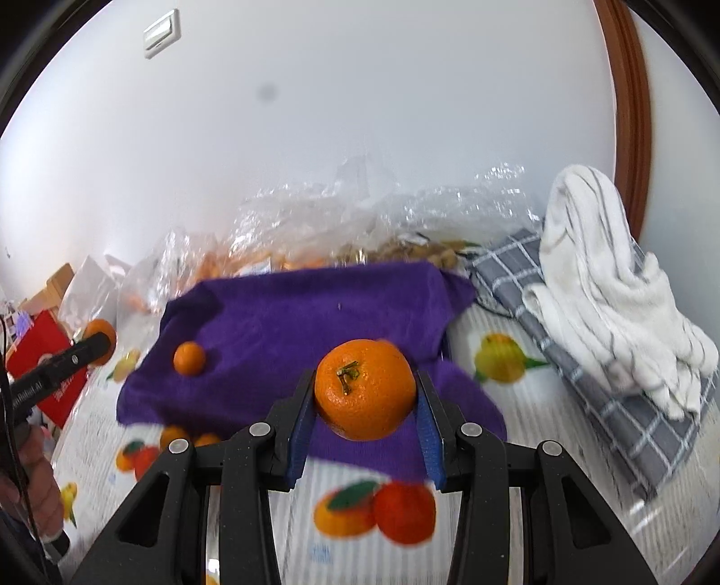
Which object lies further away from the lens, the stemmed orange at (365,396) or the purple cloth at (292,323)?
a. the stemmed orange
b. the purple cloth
b.
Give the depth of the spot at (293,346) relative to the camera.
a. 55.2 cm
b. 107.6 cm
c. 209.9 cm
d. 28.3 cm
d.
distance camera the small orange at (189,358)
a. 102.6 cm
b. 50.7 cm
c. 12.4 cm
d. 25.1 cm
d.
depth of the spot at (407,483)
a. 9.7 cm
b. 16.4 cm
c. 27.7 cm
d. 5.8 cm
b.
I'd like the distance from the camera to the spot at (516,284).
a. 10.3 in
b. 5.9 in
a.
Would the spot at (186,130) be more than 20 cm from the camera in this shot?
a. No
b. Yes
b.
